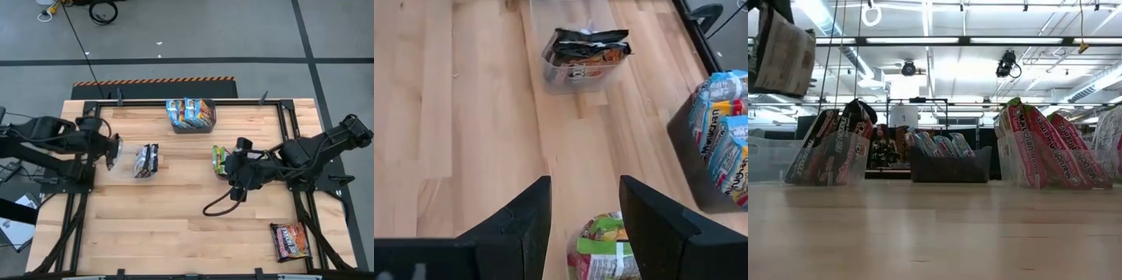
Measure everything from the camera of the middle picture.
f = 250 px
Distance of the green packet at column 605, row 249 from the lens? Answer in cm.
The z-distance from the camera to the green packet at column 605, row 249 is 24.8 cm.
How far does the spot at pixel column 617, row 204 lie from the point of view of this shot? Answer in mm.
From the viewpoint of this photo, the spot at pixel column 617, row 204 is 393 mm away.
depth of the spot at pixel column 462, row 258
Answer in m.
In this image, the depth of the spot at pixel column 462, row 258 is roughly 0.035 m.
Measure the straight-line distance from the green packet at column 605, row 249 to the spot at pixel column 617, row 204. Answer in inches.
The 3D distance between the green packet at column 605, row 249 and the spot at pixel column 617, row 204 comes to 6.0 in.
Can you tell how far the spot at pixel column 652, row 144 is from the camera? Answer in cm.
The distance between the lens and the spot at pixel column 652, row 144 is 45.1 cm.
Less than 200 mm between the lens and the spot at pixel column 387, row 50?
no
